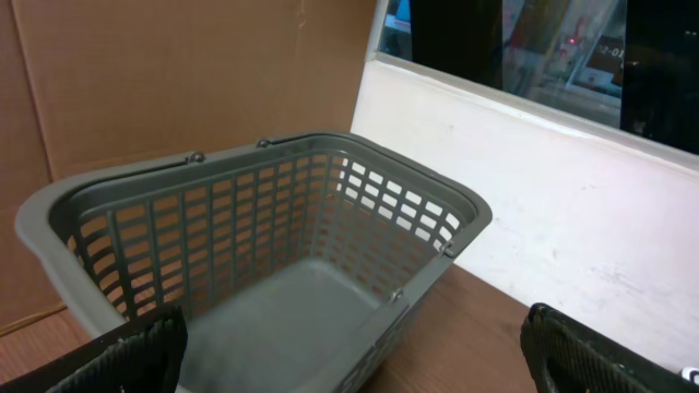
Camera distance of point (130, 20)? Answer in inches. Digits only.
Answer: 16.1
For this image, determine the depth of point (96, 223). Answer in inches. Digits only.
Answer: 13.6
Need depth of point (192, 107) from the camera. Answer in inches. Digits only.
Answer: 20.4
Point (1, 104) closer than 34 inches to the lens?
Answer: yes
